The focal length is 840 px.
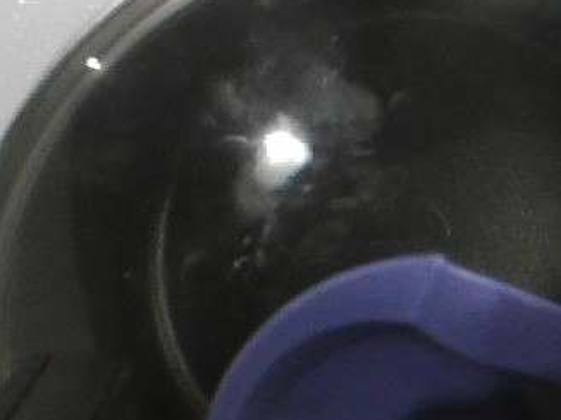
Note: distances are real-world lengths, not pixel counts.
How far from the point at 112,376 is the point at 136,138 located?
0.245ft

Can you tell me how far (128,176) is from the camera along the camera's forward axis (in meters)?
0.171

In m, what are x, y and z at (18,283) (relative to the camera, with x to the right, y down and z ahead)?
(-0.049, 0.014, 0.167)

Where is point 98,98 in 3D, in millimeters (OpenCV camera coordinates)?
(-33, -20, 162)

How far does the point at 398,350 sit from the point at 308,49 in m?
0.072

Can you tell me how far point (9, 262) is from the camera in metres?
0.165

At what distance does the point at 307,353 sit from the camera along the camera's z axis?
0.356 ft

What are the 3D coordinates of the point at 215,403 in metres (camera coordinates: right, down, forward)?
(-0.008, 0.025, 0.110)

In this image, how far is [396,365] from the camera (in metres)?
0.109

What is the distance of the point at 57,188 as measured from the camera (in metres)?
0.168

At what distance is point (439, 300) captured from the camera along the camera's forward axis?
0.105m

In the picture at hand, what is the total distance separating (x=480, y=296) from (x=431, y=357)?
10 millimetres

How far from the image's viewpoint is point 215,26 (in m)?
0.157

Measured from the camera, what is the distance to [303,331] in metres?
0.107

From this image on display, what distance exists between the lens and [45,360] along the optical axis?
0.104m
